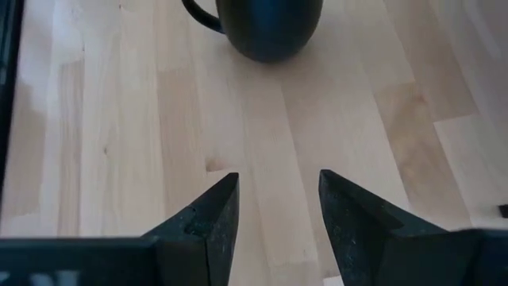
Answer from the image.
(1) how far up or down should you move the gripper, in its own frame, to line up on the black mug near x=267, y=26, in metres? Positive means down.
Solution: -0.072
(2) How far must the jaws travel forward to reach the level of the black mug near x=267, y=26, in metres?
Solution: 0.142
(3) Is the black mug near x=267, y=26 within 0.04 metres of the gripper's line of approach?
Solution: nope
